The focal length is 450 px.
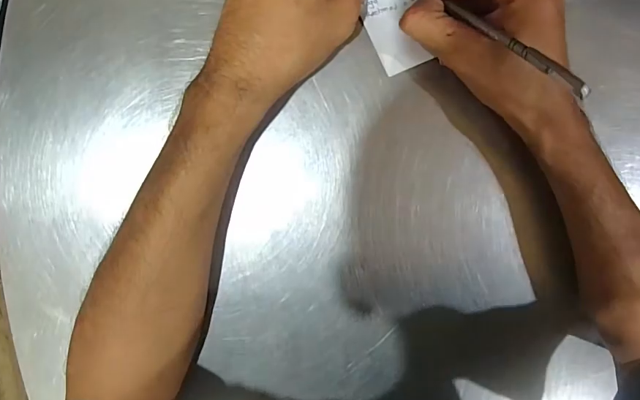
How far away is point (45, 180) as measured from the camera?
0.963 ft

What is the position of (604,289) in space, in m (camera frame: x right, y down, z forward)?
(0.211, 0.068, 0.285)

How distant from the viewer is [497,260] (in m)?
0.33

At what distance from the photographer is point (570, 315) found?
348 mm

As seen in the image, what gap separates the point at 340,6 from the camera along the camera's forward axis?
0.24 m

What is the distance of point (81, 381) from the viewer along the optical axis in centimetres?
25.1

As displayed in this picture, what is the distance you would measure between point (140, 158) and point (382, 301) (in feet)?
0.67

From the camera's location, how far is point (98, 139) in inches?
11.61

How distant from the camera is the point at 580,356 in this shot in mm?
347

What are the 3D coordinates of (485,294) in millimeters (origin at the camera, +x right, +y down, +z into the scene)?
(129, 75, 332)

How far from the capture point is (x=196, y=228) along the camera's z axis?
26.2 cm

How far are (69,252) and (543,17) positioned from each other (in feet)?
1.18

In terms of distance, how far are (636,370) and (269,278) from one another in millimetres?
302

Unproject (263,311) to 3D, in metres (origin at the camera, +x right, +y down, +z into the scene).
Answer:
(-0.043, 0.081, 0.324)

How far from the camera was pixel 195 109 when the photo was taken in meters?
0.24
